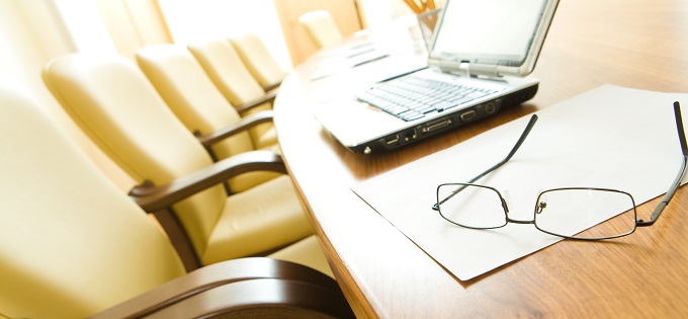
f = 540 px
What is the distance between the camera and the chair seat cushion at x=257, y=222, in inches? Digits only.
55.0

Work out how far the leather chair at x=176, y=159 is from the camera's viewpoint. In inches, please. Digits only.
56.6

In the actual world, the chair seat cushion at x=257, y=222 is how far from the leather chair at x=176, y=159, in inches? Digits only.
11.0

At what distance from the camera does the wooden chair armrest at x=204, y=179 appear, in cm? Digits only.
129.0

